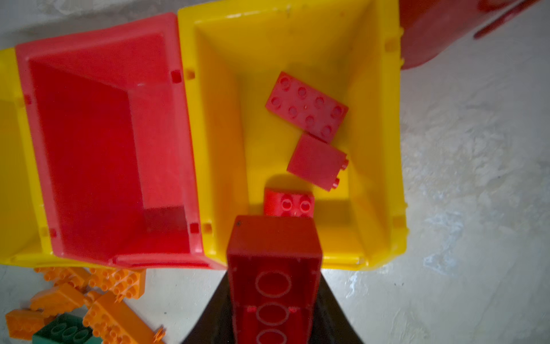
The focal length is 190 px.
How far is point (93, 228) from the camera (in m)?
0.17
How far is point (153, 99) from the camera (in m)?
0.20
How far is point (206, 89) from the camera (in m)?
0.13
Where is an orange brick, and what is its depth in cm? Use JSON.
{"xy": [62, 299], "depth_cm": 23.0}
